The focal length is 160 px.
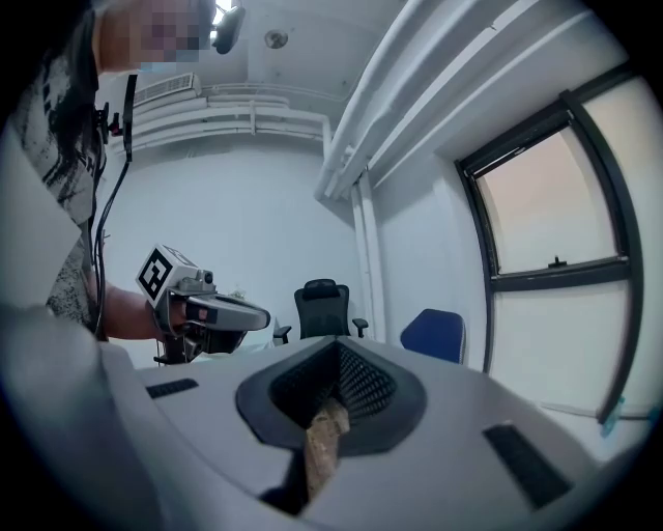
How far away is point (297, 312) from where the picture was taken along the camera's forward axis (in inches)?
58.09

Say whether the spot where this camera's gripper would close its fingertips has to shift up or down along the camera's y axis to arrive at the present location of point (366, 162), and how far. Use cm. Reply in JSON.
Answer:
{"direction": "up", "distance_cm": 86.1}

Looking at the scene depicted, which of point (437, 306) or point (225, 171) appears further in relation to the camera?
point (225, 171)

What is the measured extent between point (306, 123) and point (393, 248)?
1.660m

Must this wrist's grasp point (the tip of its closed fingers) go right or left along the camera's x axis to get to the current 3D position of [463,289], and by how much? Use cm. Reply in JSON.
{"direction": "right", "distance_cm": 72.4}

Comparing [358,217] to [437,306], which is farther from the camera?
[358,217]

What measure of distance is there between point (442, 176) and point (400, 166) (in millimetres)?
448

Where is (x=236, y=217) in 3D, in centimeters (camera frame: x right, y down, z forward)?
(-98.8, -45.6, 140.4)

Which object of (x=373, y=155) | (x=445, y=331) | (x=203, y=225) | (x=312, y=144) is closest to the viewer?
(x=445, y=331)

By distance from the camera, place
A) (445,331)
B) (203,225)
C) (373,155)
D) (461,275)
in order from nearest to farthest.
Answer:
(445,331) < (461,275) < (373,155) < (203,225)

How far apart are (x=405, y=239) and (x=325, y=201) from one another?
39.60 inches

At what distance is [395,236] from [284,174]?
1.379 metres

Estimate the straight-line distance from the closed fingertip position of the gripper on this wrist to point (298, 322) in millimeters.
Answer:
1497

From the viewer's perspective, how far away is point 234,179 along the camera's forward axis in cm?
142.7

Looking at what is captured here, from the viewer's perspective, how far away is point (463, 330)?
55.8 cm

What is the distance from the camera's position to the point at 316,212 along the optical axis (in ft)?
5.511

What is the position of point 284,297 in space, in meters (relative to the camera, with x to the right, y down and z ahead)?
(-0.485, 0.336, 1.457)

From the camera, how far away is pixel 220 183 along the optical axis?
4.506ft

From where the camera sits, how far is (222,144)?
1.397 m

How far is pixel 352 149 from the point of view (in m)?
1.333

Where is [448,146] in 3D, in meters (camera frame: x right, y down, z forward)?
(0.718, -0.732, 0.728)

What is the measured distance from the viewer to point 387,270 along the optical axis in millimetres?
1406

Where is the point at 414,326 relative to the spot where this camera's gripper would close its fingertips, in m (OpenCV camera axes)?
(0.497, 0.336, 0.751)

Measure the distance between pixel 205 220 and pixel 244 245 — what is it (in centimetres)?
51.5

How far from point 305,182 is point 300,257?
0.887 meters

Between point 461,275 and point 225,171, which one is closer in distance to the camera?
point 461,275

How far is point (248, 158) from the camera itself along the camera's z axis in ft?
4.882
